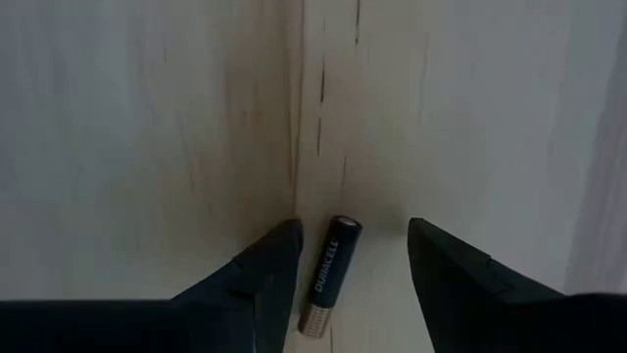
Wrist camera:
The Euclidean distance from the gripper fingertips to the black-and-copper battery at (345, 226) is 1.1 centimeters.
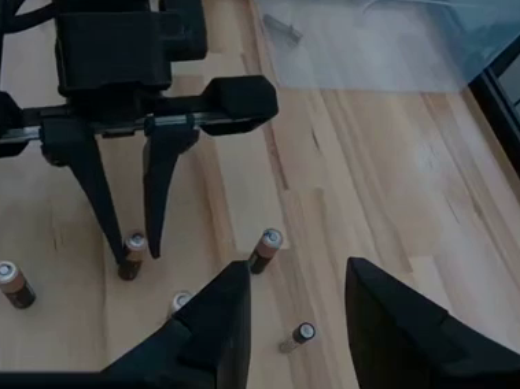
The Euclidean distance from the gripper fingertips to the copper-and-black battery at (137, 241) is 17.8 centimeters.
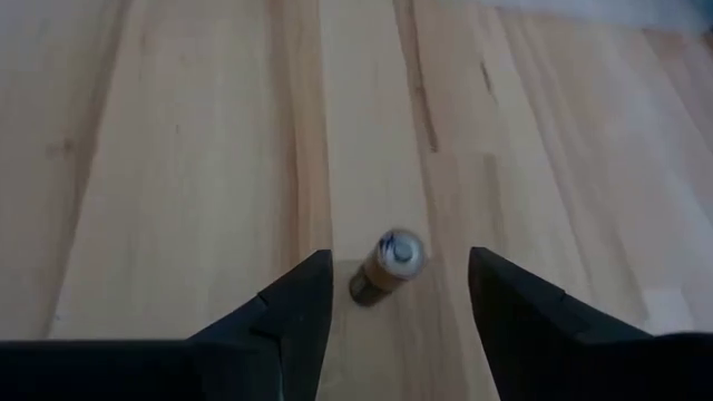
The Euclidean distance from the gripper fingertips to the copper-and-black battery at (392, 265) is 1.5 centimeters.
